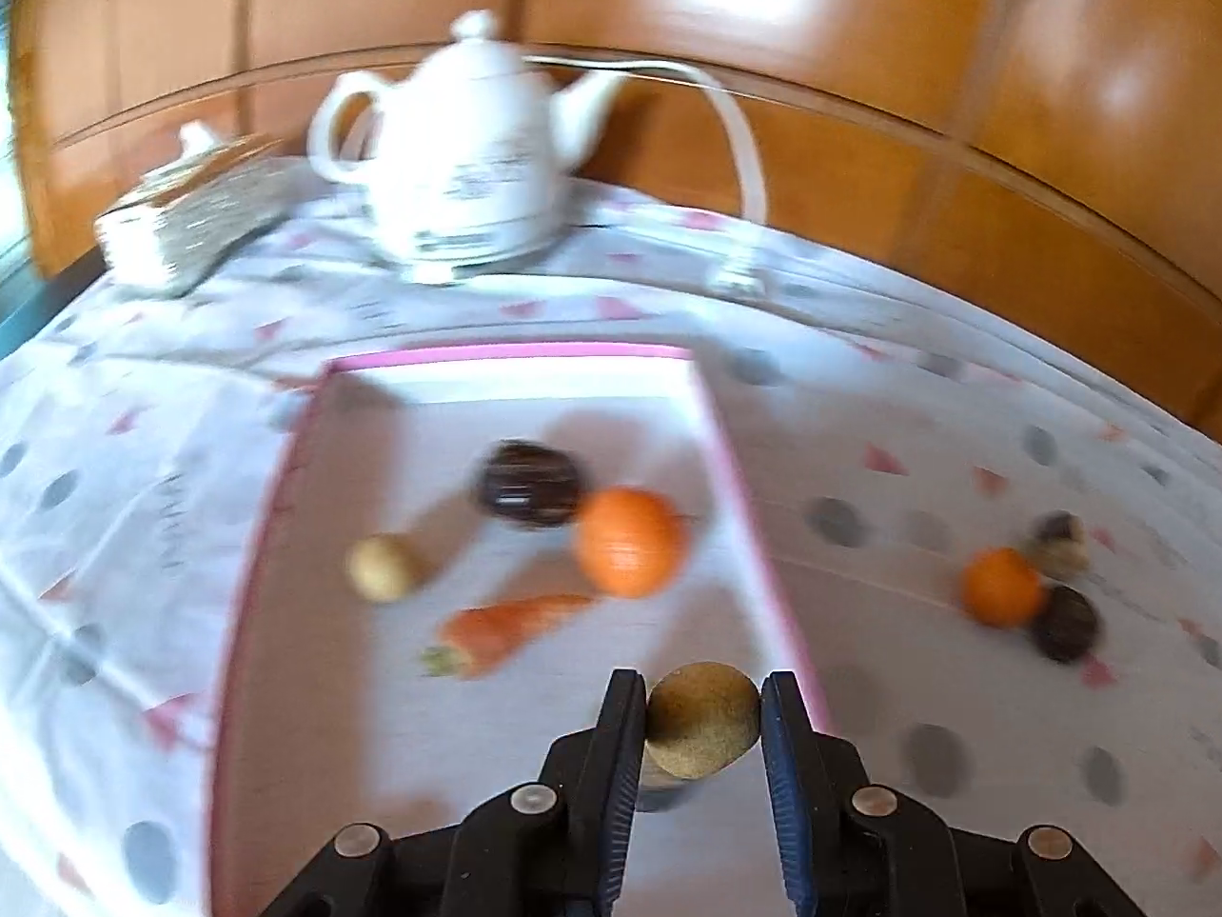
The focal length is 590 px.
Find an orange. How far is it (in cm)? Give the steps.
Location: (633, 538)
Opposite edges: (575, 538), (686, 546)
Apparent size = sqrt((686 - 575)**2 + (546 - 538)**2) = 111 px
True size ~ 3.9 cm
Distance = focal length * true size / apparent size = 590 * 3.9 / 111 = 20.7 cm
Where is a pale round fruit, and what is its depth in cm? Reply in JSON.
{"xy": [384, 568], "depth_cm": 18.2}
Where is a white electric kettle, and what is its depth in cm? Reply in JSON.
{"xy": [479, 143], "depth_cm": 29.2}
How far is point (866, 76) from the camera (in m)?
0.337
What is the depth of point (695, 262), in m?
0.424
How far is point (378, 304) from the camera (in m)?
0.318
